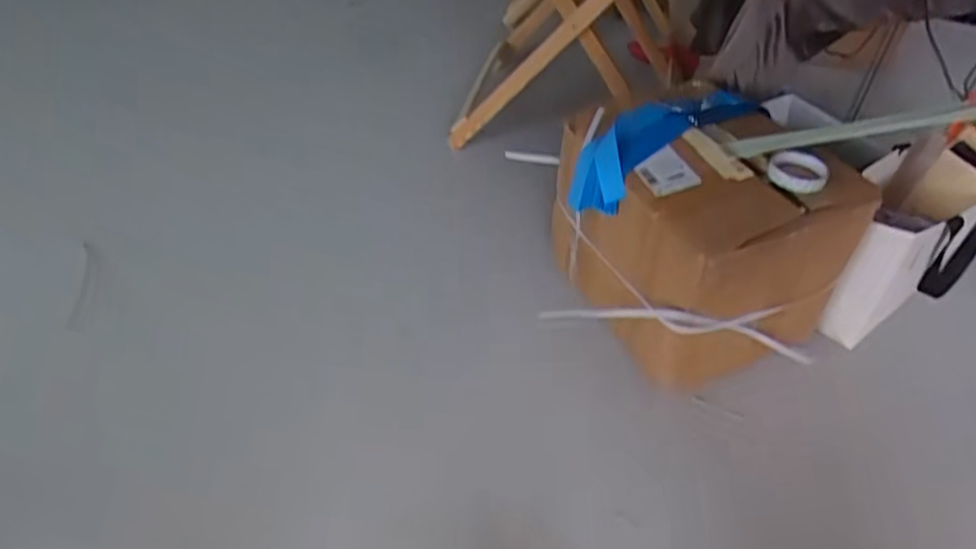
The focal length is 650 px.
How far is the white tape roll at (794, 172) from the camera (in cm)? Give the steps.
Edge pixels: (765, 172), (830, 172)
Actual size: about 9.6 cm
Size in pixels = 830 - 765 = 65 px
Distance from the camera = focal length * actual size / size in pixels = 650 * 9.6 / 65 = 96.0 cm
